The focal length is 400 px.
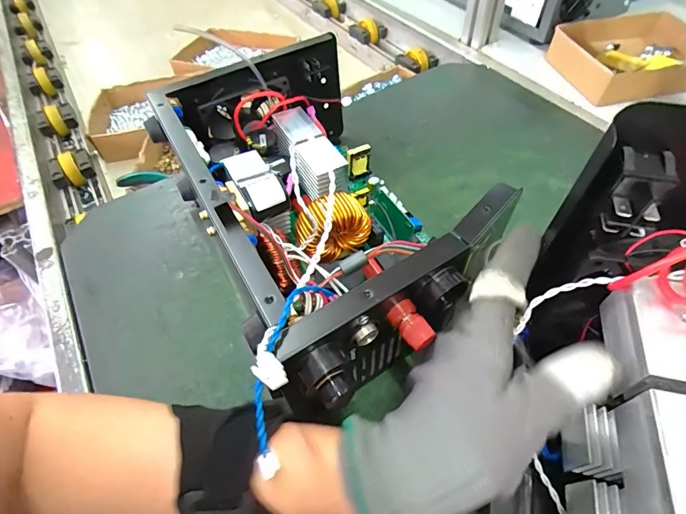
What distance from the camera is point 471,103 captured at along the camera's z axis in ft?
1.804

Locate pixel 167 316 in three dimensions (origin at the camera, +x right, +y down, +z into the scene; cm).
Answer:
(-16.0, 5.4, 36.4)

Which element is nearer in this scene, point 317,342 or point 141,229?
point 317,342

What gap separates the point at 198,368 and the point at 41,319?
483mm

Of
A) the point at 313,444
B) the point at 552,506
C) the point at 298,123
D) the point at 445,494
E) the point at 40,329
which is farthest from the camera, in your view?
the point at 40,329

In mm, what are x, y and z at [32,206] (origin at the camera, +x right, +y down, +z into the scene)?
(-374, -60, 481)

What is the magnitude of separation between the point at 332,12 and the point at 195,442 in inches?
33.08

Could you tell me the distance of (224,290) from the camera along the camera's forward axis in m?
0.380

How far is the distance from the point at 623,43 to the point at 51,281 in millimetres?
793

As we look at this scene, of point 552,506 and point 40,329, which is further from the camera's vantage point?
point 40,329

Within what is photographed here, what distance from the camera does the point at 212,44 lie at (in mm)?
761

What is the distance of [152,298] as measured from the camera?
37.5 centimetres

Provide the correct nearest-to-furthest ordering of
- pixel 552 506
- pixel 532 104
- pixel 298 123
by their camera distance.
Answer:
pixel 552 506, pixel 298 123, pixel 532 104

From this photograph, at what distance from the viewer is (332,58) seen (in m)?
0.422

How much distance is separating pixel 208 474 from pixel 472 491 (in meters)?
0.124

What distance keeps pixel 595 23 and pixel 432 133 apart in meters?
0.304

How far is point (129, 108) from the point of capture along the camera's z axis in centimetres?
70.5

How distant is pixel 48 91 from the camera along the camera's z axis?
72.9 centimetres

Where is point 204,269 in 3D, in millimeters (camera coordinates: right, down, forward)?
(-137, 12, 394)

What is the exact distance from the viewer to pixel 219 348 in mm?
344

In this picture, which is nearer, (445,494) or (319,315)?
(445,494)

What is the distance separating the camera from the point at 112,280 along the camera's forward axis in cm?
39.2

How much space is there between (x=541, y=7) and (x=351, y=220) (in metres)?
0.507
